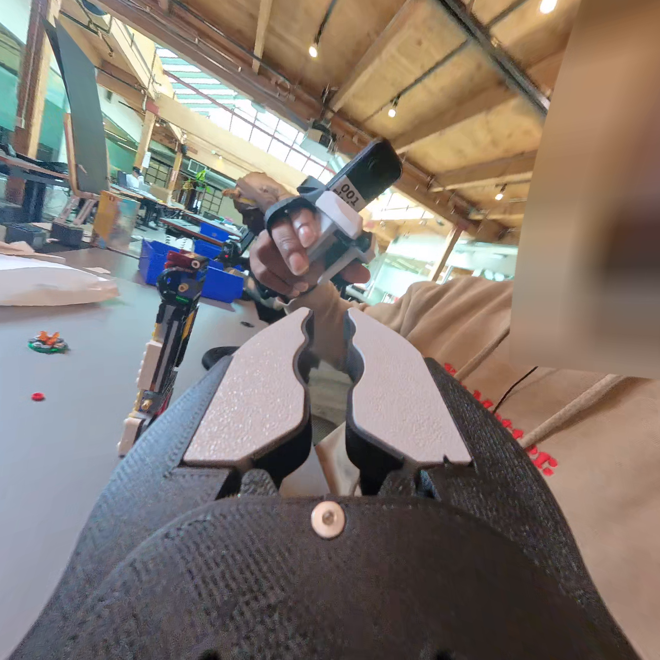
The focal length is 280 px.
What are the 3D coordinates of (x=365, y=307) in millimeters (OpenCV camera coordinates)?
(65, -42, 508)

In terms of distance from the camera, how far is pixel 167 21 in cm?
367.8

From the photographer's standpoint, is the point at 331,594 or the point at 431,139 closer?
the point at 331,594

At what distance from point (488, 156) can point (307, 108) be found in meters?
2.990

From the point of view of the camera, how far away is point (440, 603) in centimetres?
4.1

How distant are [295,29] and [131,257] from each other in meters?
4.239

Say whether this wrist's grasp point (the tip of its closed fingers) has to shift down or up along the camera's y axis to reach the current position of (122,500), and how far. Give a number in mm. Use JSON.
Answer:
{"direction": "down", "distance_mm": 43}

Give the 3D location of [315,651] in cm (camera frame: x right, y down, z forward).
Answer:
(-0.2, 4.3, 3.7)

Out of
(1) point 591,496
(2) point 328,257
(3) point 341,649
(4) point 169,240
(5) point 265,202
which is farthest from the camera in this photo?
(4) point 169,240

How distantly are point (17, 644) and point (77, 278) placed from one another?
0.471 meters

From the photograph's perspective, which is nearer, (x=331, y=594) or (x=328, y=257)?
(x=331, y=594)

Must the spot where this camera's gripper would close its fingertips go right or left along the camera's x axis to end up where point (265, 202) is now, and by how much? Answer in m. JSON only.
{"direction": "left", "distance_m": 0.065}

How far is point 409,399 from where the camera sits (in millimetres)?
80

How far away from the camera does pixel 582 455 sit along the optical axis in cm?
17.3

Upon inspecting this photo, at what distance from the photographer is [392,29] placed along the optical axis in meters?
2.759

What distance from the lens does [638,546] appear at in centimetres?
13.9

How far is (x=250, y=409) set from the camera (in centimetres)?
7.5

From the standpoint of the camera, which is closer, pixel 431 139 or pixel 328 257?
pixel 328 257

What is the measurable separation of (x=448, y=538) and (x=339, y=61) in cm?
507.1

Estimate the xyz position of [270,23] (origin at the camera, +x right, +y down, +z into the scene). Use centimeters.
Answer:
(-75.6, -386.9, 349.2)

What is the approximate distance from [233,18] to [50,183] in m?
3.111

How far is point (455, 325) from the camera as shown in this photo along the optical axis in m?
0.338

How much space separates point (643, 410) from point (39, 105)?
6.057m

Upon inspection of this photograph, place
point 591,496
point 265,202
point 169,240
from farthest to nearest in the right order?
1. point 169,240
2. point 265,202
3. point 591,496

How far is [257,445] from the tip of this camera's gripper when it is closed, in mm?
88

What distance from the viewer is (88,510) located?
192 millimetres

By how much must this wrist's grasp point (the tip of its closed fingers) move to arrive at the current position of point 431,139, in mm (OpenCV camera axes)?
(1418, -2655, 3719)
